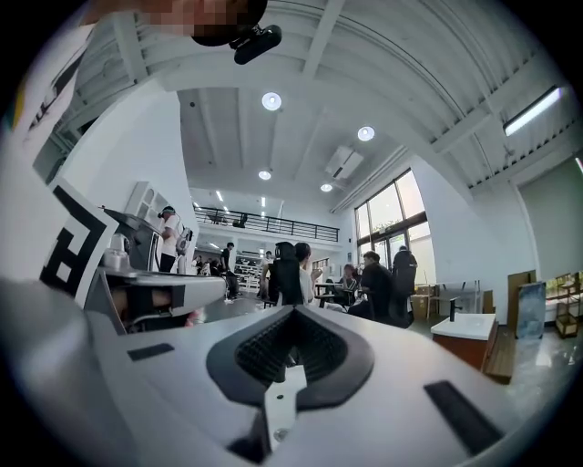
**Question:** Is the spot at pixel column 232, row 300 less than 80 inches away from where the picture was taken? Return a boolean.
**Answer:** false

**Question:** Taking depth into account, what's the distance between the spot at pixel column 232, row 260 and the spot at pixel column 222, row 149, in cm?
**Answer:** 501.6

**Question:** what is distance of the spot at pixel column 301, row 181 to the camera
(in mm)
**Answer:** 6641

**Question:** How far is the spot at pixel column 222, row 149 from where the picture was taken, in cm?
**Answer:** 520.2

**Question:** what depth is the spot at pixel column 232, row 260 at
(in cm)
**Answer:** 562.8

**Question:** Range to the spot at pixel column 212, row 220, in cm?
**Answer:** 598.5

